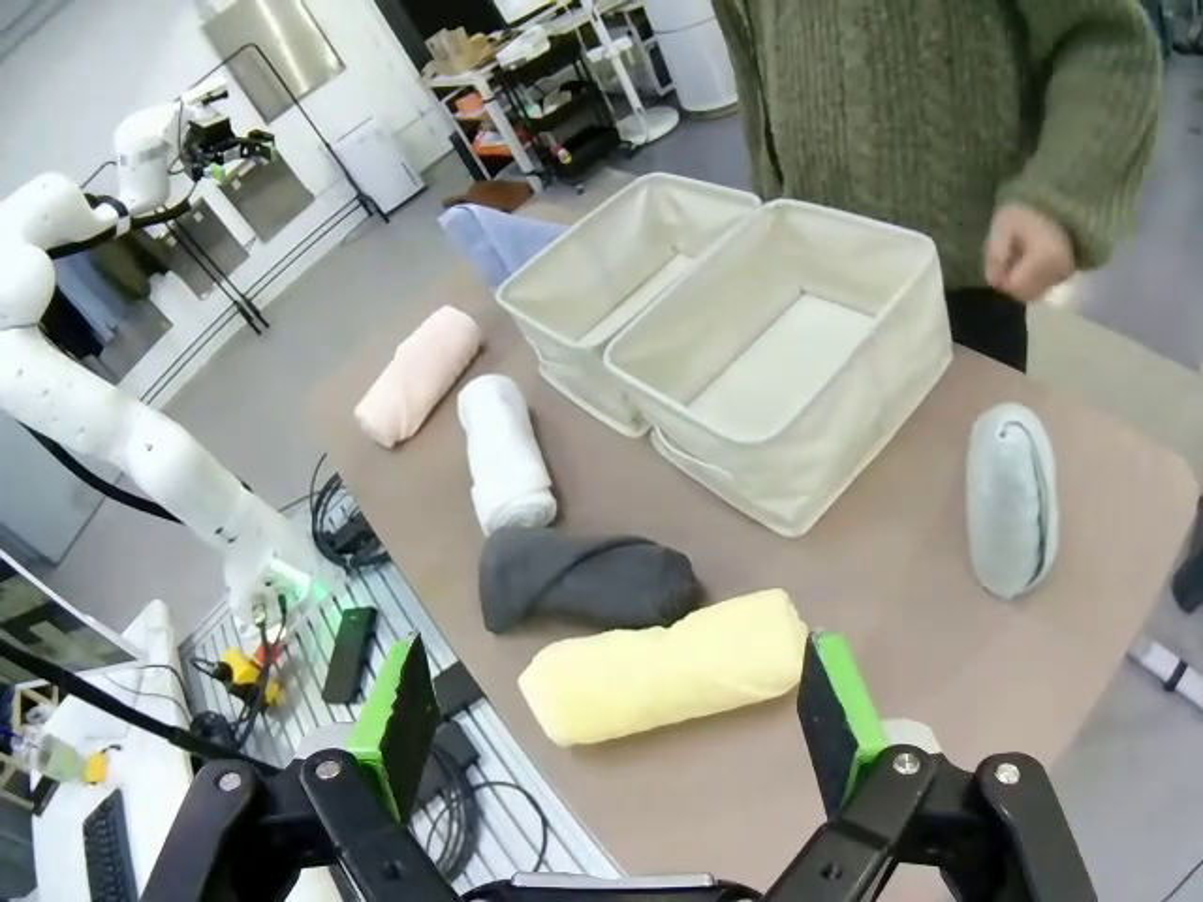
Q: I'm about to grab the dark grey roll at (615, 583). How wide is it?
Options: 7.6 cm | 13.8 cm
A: 7.6 cm
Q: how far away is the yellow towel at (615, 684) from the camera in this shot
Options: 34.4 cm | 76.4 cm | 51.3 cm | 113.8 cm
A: 51.3 cm
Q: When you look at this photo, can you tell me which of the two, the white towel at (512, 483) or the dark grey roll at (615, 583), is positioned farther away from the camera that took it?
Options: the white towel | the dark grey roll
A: the white towel
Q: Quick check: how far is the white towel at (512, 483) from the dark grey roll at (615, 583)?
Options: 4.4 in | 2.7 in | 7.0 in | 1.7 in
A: 7.0 in
